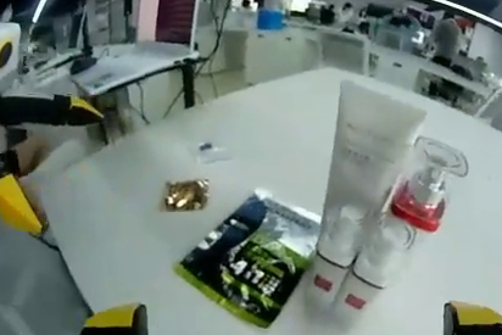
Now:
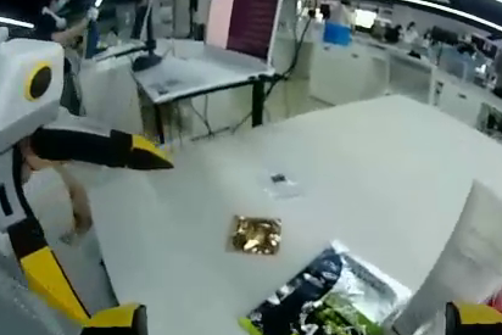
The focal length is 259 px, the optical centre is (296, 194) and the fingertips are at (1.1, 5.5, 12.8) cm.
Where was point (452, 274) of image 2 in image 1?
[347, 174]
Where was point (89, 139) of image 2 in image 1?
[36, 103]
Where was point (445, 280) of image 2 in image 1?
[340, 180]
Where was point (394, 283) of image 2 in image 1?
[317, 218]
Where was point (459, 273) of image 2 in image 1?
[350, 169]
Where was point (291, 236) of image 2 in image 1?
[219, 192]
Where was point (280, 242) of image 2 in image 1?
[208, 198]
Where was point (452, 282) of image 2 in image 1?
[349, 182]
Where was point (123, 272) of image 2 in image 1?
[74, 247]
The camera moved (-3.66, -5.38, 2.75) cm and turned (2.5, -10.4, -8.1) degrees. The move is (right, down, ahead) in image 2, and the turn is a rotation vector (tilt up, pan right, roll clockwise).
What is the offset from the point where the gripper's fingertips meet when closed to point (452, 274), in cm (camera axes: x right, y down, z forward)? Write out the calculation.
Same point in image 1: (347, 174)
Lens distortion: too large to triangulate
Depth by eye ~ 14.4 cm
Right of the camera ~ 10.4 cm
Down from the camera ~ 5.3 cm
From the fingertips = (right, down, depth) - fingertips = (10.4, 5.3, 14.4) - (1.1, 5.5, 12.8) = (9.3, -0.2, 1.6) cm
Between the fingers? no
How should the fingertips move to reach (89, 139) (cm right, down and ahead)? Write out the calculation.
Same point in image 1: (36, 103)
Lens distortion: too large to triangulate
Depth by eye ~ 16.1 cm
Right of the camera ~ -17.2 cm
Down from the camera ~ -4.6 cm
From the fingertips = (right, down, depth) - fingertips = (-17.2, -4.6, 16.1) - (1.1, 5.5, 12.8) = (-18.3, -10.1, 3.3) cm
Between the fingers? no
